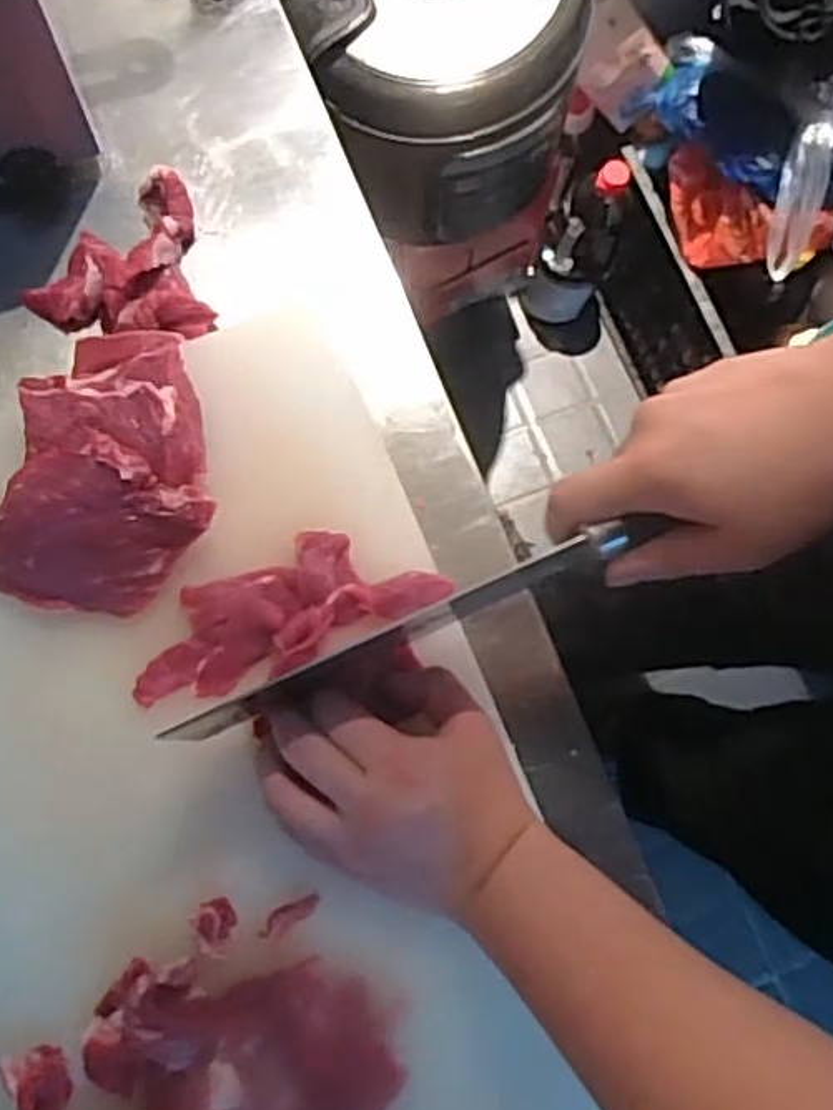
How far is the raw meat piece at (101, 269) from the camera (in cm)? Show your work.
Edge pixels: (28, 311), (213, 311)
Real size: about 11.0 cm
Apparent size = 213 - 28 = 185 px
Focal length: about 940 px
Depth = focal length * real size / apparent size = 940 * 11.0 / 185 = 55.9 cm
